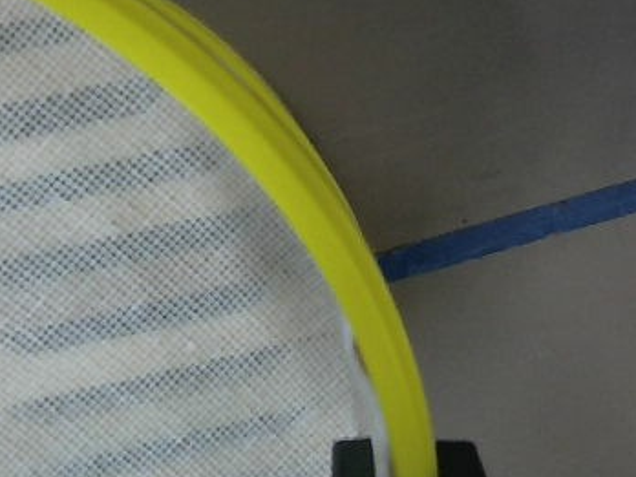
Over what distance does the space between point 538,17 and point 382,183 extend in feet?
0.211

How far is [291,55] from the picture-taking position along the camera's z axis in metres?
0.236

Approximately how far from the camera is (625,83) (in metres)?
0.240

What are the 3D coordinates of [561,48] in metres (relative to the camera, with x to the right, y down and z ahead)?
(0.069, -0.054, 0.237)

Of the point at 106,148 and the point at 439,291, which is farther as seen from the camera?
the point at 439,291

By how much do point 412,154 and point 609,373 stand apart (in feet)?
0.307

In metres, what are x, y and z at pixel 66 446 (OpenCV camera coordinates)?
(-0.047, 0.039, 0.163)

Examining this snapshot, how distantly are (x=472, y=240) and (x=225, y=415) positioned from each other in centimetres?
11.4

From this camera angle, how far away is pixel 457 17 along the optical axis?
234 mm

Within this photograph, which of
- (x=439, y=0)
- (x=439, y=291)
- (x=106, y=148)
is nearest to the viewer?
(x=106, y=148)

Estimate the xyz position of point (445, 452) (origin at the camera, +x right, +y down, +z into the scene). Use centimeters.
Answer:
(2.2, 3.8, 15.2)

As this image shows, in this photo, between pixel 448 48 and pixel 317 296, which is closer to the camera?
pixel 317 296

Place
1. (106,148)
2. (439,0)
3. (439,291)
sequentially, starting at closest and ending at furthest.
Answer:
(106,148) < (439,0) < (439,291)

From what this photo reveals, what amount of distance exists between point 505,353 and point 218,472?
12.3 cm

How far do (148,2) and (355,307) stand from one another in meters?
0.065

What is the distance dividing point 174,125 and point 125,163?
11mm

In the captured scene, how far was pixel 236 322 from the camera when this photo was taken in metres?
0.157

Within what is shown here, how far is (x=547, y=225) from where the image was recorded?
9.87 inches

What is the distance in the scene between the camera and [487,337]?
26.0 cm

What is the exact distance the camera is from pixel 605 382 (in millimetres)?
265

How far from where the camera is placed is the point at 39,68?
0.143 meters

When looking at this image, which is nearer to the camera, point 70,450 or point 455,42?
point 70,450

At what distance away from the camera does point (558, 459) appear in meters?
0.271
